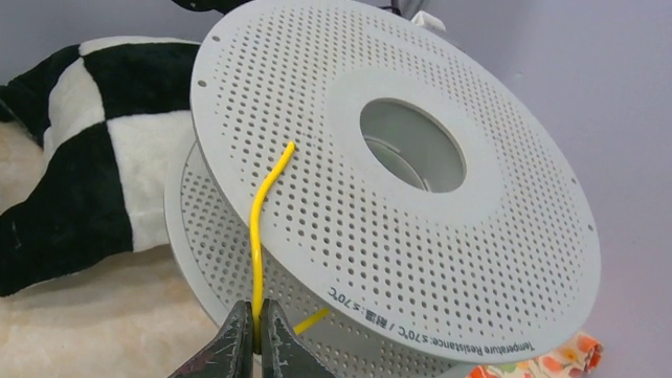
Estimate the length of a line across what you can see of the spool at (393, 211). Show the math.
Actual size ≈ 17.6 cm
Edges: (193, 112), (590, 308)
Size in pixels = √((590 - 193)² + (308 - 112)²) = 443 px
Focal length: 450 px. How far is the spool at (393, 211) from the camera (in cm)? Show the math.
Distance = focal length · actual size / size in pixels = 450 · 17.6 / 443 = 17.9 cm
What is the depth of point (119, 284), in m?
0.521
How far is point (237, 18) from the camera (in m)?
0.197
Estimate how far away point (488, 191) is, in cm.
19.8
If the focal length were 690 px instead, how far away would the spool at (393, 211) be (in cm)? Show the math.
Distance = focal length · actual size / size in pixels = 690 · 17.6 / 443 = 27.4 cm
